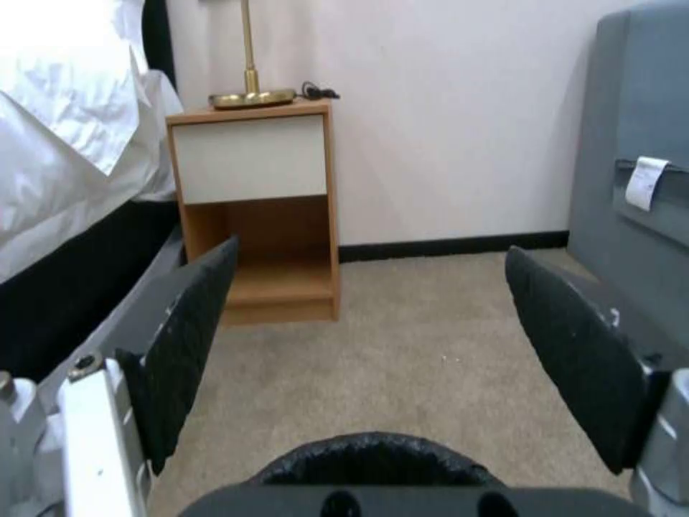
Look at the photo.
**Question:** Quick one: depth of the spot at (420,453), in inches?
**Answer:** about 11 inches

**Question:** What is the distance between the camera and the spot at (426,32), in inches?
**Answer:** about 43 inches

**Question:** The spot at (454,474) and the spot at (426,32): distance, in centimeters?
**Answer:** about 106 centimeters

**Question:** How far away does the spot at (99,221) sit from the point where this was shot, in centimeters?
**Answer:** about 67 centimeters

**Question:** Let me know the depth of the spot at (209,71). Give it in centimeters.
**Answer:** about 112 centimeters

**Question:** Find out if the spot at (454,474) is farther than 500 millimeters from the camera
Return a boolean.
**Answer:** false

